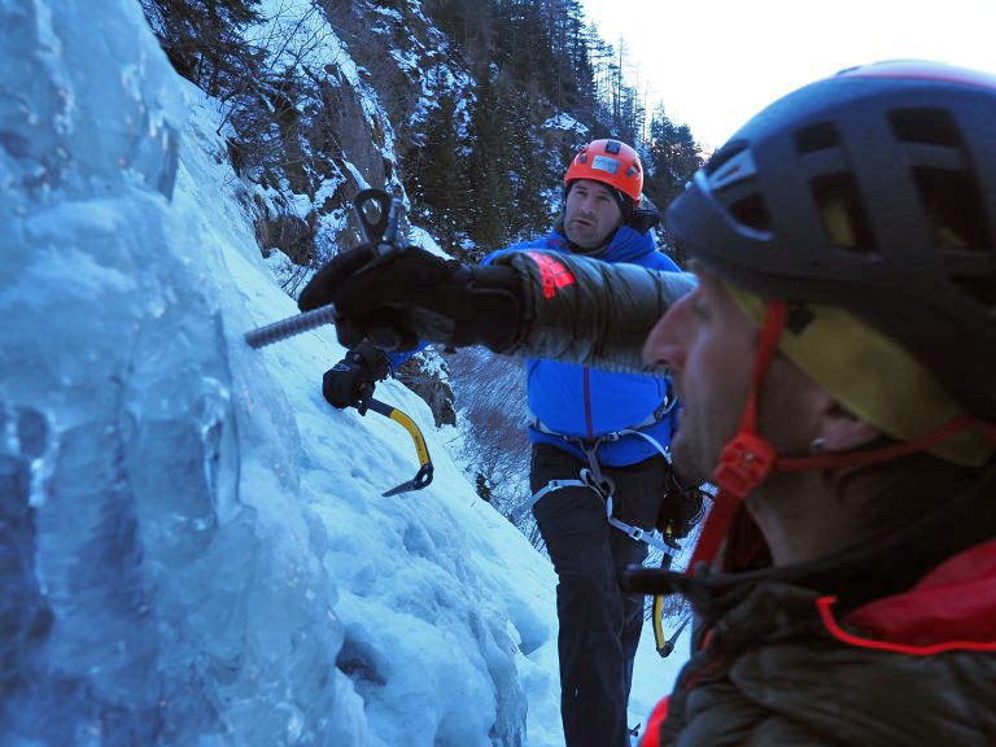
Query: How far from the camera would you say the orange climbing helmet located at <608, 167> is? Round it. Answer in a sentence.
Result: The distance between the lens and the orange climbing helmet located at <608, 167> is 305 centimetres.
